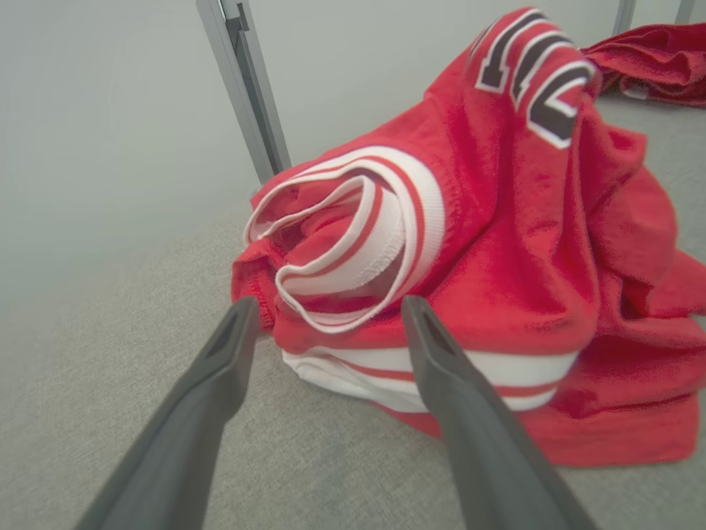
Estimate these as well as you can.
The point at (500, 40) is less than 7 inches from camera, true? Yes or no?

yes

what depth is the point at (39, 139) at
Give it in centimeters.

44.3 centimeters

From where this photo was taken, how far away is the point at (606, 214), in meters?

0.109 meters

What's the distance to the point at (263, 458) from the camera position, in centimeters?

14.3 centimeters

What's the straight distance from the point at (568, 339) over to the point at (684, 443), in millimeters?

80 millimeters

